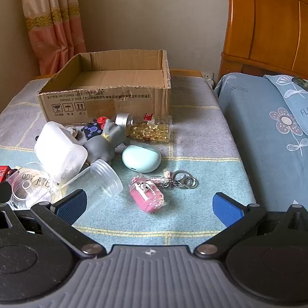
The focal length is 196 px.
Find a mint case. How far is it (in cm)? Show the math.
Pixel: (141, 157)
Opposite edges: (123, 151), (159, 163)
Size in the image = sqrt((159 - 123)^2 + (163 - 151)^2) = 38 px
Actual size: about 5.9 cm
Distance from the camera = focal length * actual size / size in the image = 196 * 5.9 / 38 = 30.4 cm
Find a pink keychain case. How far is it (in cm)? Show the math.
Pixel: (148, 198)
Opposite edges: (133, 178), (158, 209)
Size in the image = sqrt((158 - 133)^2 + (209 - 178)^2) = 40 px
Actual size: about 5.2 cm
Distance from the camera = focal length * actual size / size in the image = 196 * 5.2 / 40 = 25.5 cm
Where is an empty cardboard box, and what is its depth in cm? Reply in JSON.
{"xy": [107, 98], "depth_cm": 32.8}
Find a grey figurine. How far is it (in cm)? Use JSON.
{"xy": [104, 144], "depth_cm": 27.8}
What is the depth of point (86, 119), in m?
0.36
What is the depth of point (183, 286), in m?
0.04
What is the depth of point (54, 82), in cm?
37.7
